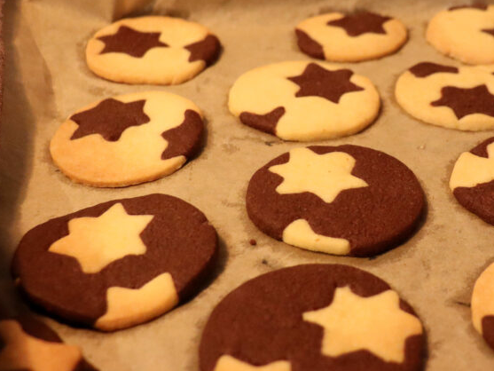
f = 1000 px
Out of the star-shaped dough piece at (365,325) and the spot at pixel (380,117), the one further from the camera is the spot at pixel (380,117).
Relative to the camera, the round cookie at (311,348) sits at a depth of 31.7 centimetres.
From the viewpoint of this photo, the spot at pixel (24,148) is 40.2 centimetres away.
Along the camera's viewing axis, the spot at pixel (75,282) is 33.5 centimetres out.
